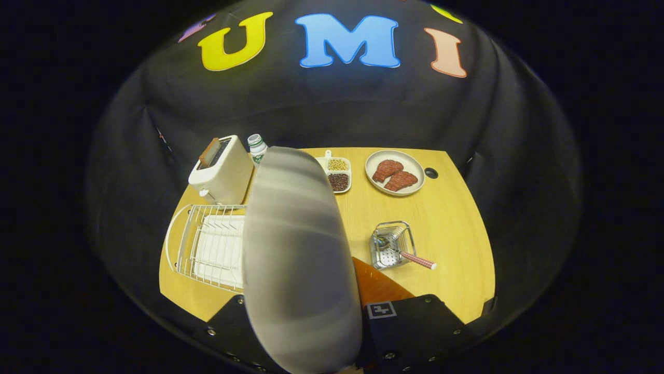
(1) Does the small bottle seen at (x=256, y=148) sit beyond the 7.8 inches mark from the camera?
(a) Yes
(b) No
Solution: a
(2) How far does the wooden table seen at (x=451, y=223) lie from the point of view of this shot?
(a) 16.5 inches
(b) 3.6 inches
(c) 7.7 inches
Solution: a
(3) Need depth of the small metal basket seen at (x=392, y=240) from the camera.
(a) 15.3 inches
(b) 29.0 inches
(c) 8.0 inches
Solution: a
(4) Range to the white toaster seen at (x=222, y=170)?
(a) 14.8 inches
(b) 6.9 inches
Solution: a
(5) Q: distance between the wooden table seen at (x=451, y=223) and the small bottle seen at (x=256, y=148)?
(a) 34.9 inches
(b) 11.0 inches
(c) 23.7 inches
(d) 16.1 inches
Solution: c
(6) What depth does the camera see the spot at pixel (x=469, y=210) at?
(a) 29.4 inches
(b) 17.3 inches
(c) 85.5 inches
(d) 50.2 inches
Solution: b
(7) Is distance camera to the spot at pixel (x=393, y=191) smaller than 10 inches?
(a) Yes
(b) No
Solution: b
